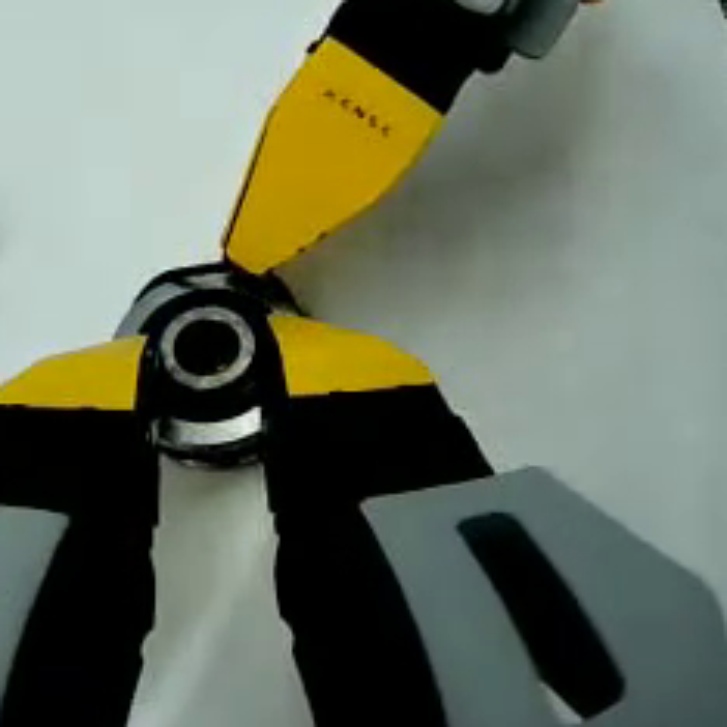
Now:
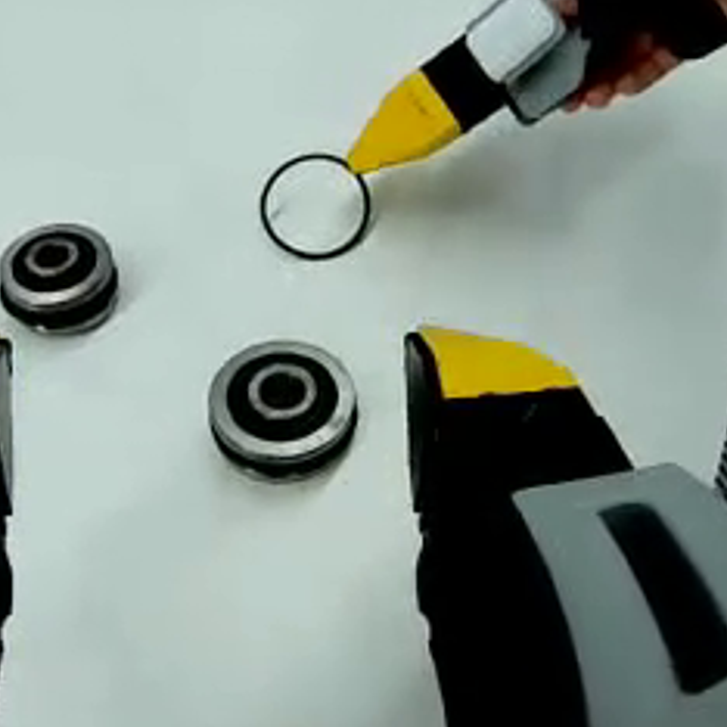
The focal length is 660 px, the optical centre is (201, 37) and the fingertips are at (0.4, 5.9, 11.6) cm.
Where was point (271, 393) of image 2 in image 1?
[192, 353]
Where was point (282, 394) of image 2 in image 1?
[207, 354]
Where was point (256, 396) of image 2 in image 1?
[172, 361]
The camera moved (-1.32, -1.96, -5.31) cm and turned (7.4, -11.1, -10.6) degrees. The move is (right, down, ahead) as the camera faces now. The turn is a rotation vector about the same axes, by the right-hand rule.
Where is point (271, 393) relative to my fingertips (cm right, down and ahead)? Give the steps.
Match in image 1: (192, 353)
Lens distortion: too large to triangulate
Estimated depth ~ 16.4 cm
Right of the camera ~ 1.9 cm
Down from the camera ~ 9.9 cm
Offset = (right, down, depth) - fingertips = (1.9, 9.9, 16.4) - (0.4, 5.9, 11.6) = (1.5, 4.0, 4.8) cm
Would closing now pinch that exact spot? no
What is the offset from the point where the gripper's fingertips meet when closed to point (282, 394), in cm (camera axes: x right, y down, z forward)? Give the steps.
Match in image 1: (207, 354)
Lens distortion: too large to triangulate
Estimated depth ~ 16.3 cm
Right of the camera ~ 2.2 cm
Down from the camera ~ 9.9 cm
Offset = (right, down, depth) - fingertips = (2.2, 9.9, 16.3) - (0.4, 5.9, 11.6) = (1.8, 4.0, 4.7) cm
Would closing now pinch that exact spot? no
